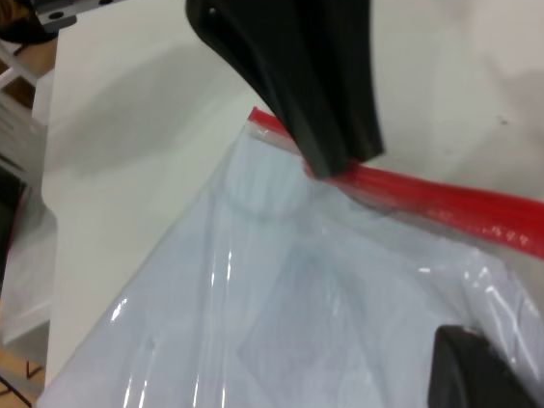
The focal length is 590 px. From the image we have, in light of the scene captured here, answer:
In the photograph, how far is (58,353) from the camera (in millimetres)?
385

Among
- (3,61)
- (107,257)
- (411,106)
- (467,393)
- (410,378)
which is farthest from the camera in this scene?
(3,61)

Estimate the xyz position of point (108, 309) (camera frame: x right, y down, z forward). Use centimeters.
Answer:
(-10.5, 6.7, 37.4)

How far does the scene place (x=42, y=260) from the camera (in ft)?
3.230

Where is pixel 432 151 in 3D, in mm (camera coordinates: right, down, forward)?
(80, -26, 295)

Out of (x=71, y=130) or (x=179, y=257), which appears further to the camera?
(x=71, y=130)

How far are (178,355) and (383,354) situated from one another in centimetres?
12.5

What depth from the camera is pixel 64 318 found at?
40.0 cm

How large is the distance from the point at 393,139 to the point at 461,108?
0.037m

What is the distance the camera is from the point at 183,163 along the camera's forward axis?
0.406 metres

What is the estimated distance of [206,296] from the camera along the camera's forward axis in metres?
0.336

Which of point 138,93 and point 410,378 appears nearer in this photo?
point 410,378

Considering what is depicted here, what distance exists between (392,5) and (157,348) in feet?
0.817

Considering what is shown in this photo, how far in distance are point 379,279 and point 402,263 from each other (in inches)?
0.52

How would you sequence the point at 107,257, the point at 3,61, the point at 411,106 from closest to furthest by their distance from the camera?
the point at 411,106, the point at 107,257, the point at 3,61

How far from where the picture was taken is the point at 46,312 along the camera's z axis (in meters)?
0.910

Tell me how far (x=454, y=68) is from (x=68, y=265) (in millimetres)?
294

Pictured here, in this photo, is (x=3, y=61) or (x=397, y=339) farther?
(x=3, y=61)

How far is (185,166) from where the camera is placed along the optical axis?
0.403 meters

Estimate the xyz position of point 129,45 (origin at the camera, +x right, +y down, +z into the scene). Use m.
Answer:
(-0.130, -0.145, 0.536)

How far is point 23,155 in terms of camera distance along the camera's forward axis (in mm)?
1100

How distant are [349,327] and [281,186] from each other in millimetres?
100

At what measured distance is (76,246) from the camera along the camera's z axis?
43.3 centimetres
